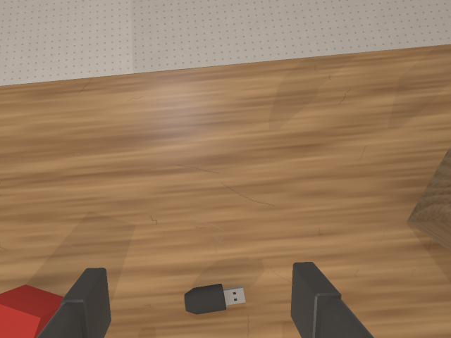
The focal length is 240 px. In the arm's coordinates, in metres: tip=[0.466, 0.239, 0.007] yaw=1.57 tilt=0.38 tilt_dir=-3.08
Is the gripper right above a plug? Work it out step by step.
Plug: at (212, 298)
Spot straight below the gripper: (201, 262)
Gap right in the picture ~ 0.006 m
Gap up in the picture ~ -0.018 m
Picture right, in the arm's axes = (cos(yaw), sin(yaw)) = (cos(1.57), sin(1.57)) = (0.001, 1.000)
Picture up, in the arm's axes = (-sin(yaw), cos(yaw)) = (-1.000, 0.001)
Move = gap right * picture right + gap up * picture up = 0.006 * (0.001, 1.000) + (-0.018) * (-1.000, 0.001) = (0.018, 0.006) m
Goal = tip + move = (0.466, 0.239) + (0.018, 0.006) = (0.484, 0.245) m
Distance to move = sqrt(0.018**2 + 0.006**2) = 0.019 m
Lined up (within 0.02 m)? 0.019 < 0.02, so yes
